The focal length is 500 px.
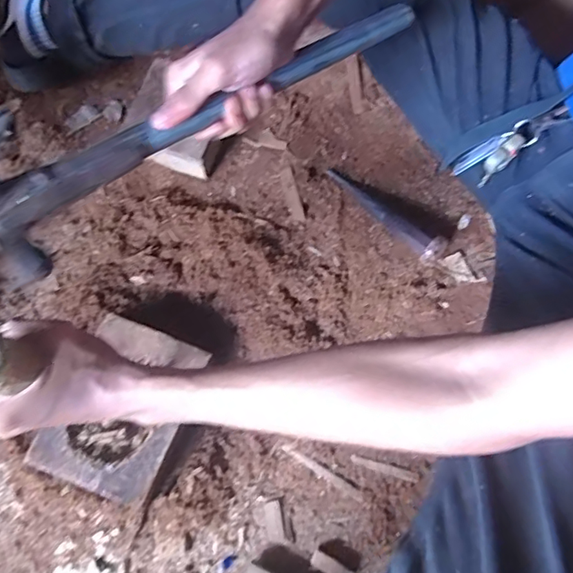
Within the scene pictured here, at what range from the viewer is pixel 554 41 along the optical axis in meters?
0.77

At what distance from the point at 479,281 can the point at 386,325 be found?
13.9 centimetres

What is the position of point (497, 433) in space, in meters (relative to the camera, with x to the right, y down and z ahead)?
(0.116, 0.080, 0.270)

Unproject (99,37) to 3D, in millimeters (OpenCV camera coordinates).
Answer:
(-252, -339, 668)

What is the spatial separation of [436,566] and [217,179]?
0.57 meters

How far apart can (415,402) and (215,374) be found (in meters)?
0.14

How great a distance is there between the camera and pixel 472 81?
49.5 centimetres

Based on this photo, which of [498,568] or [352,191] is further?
[352,191]

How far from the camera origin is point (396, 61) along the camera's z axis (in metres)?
0.52

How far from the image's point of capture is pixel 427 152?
0.70 meters

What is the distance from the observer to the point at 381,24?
0.43 meters

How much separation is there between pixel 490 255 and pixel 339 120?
300 millimetres

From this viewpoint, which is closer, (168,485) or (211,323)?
(168,485)

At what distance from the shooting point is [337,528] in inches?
22.59

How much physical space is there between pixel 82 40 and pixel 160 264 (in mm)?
326

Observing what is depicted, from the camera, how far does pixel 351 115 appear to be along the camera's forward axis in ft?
2.42

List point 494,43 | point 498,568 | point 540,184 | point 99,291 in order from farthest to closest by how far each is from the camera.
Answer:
point 99,291 > point 494,43 > point 540,184 > point 498,568

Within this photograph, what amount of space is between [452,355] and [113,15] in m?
0.62

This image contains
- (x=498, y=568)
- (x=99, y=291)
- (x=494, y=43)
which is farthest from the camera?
(x=99, y=291)

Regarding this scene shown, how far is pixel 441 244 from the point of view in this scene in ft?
2.02

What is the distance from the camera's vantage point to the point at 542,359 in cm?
24.1

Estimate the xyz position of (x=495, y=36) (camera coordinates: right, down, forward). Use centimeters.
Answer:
(21.9, -26.2, 48.7)

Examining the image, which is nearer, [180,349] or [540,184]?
[540,184]
